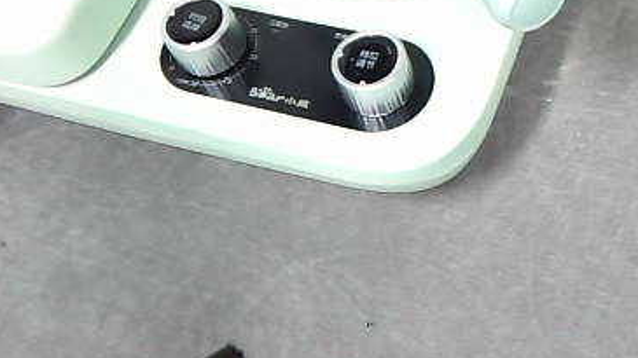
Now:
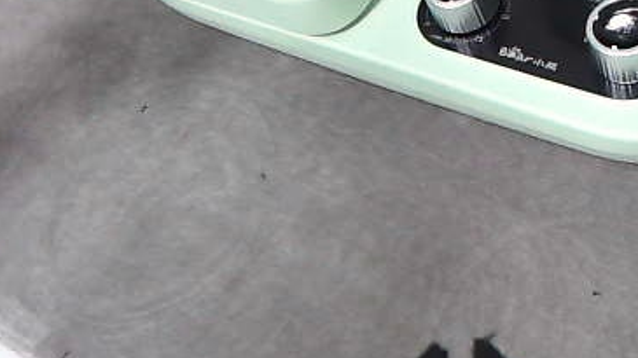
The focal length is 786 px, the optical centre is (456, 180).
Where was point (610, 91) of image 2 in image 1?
[363, 125]
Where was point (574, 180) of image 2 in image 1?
[341, 214]
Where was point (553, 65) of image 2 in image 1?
[305, 103]
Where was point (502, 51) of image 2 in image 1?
[252, 92]
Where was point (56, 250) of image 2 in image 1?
out of view
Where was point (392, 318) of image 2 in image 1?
out of view
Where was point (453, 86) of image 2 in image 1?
[204, 131]
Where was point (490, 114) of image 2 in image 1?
[246, 156]
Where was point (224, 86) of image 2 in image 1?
out of view
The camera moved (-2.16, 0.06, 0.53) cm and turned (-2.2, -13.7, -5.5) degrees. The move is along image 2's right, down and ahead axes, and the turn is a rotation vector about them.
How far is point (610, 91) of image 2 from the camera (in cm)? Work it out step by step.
In image 1: (363, 125)
Lens distortion: small
Corrected for the turn = (363, 125) rotated by (2.2, 13.7, 5.5) degrees = (559, 95)
Disparity in x = 559 − 610 = -51 px
Pixels from centre = 559 − 456 = 103 px
Depth = (focal length × move right − pixels from centre × move ahead) ÷ disparity = (786 × (-2.16) − 103 × 0.53) ÷ (-51) = (-1697.76 − 54.59) ÷ (-51) = -1752.35 ÷ (-51) = 34.4 cm
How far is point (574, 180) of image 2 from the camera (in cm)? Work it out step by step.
In image 1: (341, 214)
Lens distortion: small
Corrected for the turn = (341, 214) rotated by (2.2, 13.7, 5.5) degrees = (528, 181)
Disparity in x = 528 − 574 = -46 px
Pixels from centre = 528 − 456 = 72 px
Depth = (focal length × move right − pixels from centre × move ahead) ÷ disparity = (786 × (-2.16) − 72 × 0.53) ÷ (-46) = (-1697.76 − 38.16) ÷ (-46) = -1735.92 ÷ (-46) = 37.7 cm
